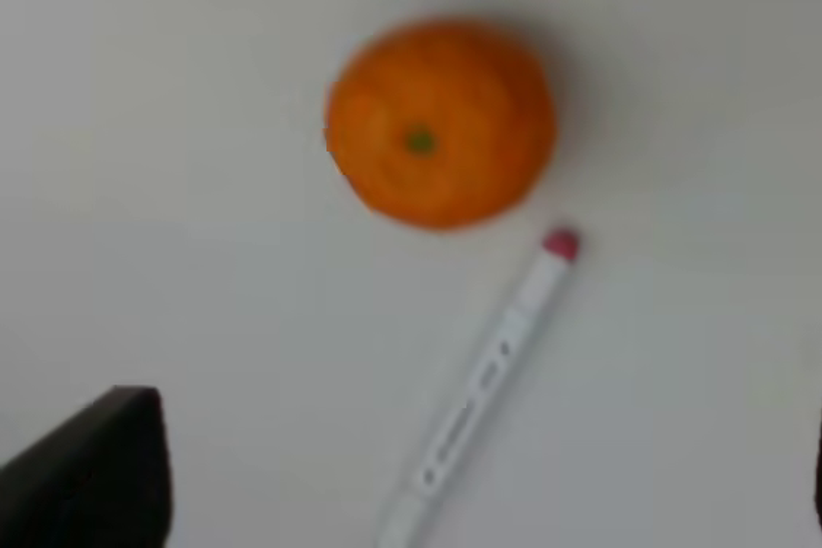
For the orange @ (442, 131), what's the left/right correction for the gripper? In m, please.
left: 0.010 m
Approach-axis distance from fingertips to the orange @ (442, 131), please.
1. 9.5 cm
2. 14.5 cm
2
